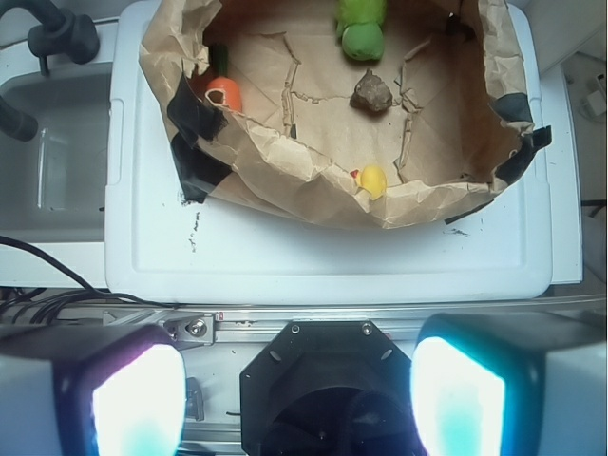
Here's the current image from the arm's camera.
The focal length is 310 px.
[request] What's the distance to the rock at <371, 94> from the camera position (cm)?
[reply] approximately 26.5cm
[request] From this vantage point, how far off is pixel <241, 99> (cm)?
[reply] approximately 28.2cm
[request] Range to pixel <347, 276> (cm)?
[reply] approximately 27.7cm
[request] what depth is pixel <489, 253> at
I need it in cm.
[reply] approximately 27.9cm
